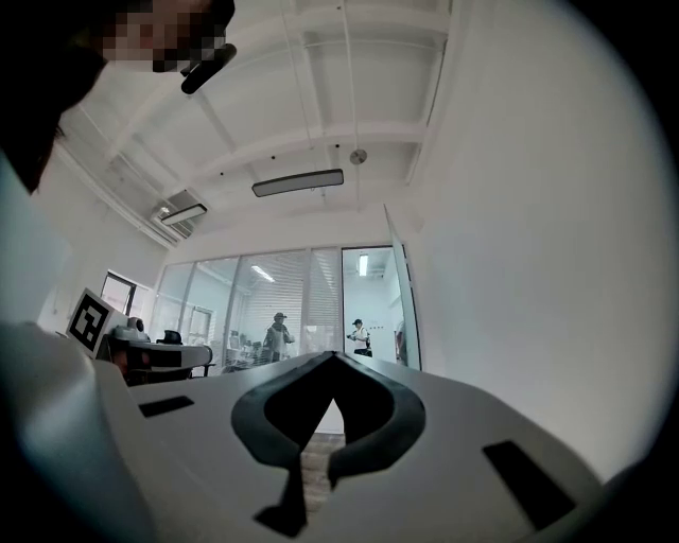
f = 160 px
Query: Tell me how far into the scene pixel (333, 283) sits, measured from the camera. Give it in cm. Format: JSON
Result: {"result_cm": 209}
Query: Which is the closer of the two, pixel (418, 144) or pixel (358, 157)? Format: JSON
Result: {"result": "pixel (358, 157)"}
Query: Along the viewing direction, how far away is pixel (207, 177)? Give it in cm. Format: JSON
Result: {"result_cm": 232}
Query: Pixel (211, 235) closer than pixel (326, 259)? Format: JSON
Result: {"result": false}
